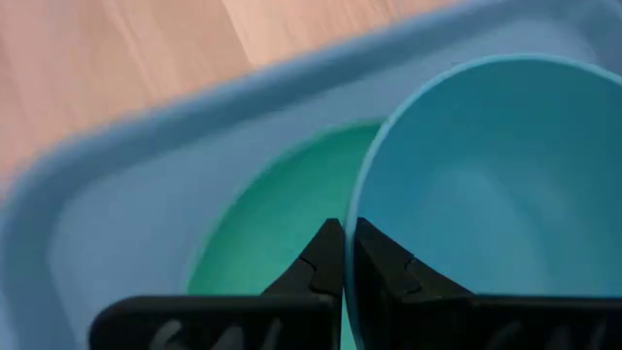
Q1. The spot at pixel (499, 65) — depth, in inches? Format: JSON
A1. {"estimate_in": 4.2}

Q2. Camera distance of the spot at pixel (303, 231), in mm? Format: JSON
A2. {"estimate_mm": 186}

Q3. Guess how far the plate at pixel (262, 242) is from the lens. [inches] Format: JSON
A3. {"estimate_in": 7.1}

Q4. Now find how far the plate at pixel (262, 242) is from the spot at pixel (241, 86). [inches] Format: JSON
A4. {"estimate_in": 3.7}

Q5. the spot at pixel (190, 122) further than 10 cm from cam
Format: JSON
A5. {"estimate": true}

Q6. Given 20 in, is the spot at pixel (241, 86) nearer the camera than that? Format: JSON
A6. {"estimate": true}

